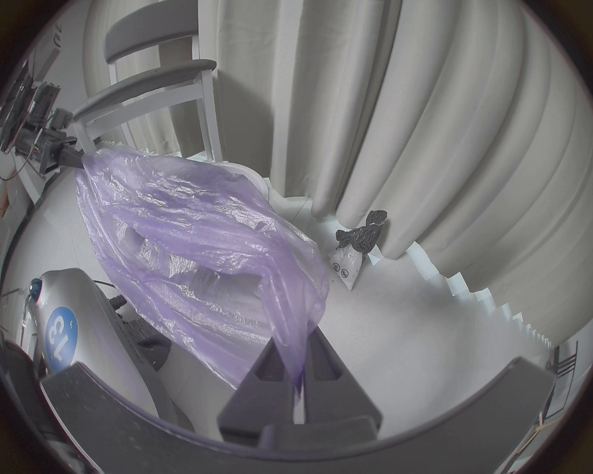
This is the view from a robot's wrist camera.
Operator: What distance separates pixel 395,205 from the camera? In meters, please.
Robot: approx. 0.368 m
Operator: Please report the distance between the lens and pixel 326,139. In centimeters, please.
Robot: approx. 39.3 cm
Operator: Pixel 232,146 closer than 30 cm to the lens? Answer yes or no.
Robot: no
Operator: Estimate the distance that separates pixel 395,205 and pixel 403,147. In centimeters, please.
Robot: approx. 14.9 cm
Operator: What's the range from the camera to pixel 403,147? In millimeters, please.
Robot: approx. 274 mm
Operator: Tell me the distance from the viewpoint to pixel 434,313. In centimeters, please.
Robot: approx. 38.0 cm
